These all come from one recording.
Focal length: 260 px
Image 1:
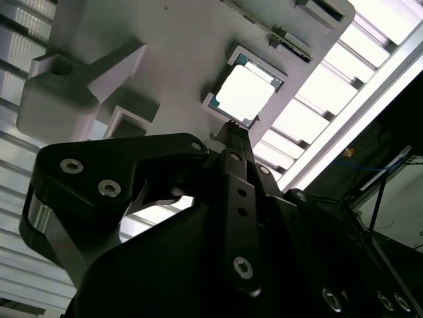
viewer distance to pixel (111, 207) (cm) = 7.1
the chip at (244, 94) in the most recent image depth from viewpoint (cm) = 23.7
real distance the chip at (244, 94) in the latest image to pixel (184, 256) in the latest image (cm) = 19.2
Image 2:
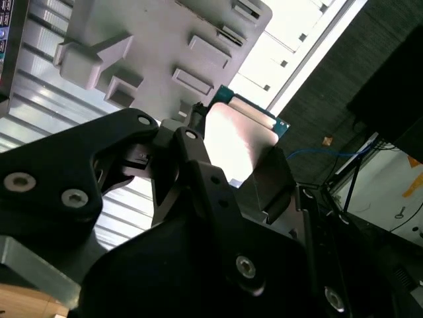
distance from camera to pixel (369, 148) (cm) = 111.1
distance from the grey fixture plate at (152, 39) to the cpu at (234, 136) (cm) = 25.0
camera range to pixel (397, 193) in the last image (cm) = 139.8
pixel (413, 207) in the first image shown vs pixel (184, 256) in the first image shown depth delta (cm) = 121.2
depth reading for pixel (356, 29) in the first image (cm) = 22.7
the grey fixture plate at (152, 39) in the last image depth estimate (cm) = 33.7
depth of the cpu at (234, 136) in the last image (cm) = 15.0
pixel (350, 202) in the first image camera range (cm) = 129.9
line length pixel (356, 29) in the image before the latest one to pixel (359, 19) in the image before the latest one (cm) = 0.8
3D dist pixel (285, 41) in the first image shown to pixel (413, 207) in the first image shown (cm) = 147.3
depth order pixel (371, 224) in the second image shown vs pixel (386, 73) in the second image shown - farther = pixel (371, 224) in the second image shown
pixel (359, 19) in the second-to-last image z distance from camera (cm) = 22.3
